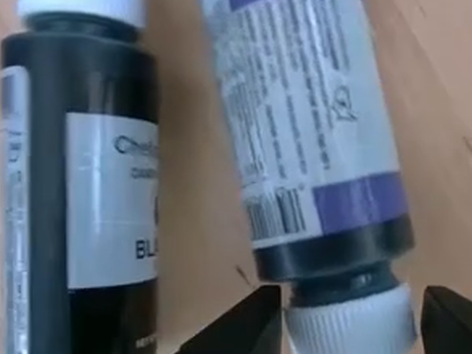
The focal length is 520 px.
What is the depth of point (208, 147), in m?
0.137
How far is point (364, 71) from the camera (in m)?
0.102
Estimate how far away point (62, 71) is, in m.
0.100
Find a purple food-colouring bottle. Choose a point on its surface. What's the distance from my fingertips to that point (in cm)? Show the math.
Where the fingertips would meet: at (351, 310), depth ≈ 11.0 cm
Purple food-colouring bottle: at (302, 116), depth ≈ 9.8 cm
Forward = object depth - fingertip depth = 9.8 - 11.0 = -1.2 cm
Right of the fingertips ≈ -1.0 cm
Down from the fingertips ≈ -3.8 cm
Straight-line distance = √(forward² + right² + down²) = √((-1.2)² + (-1.0)² + (-3.8)²) = 4.1 cm
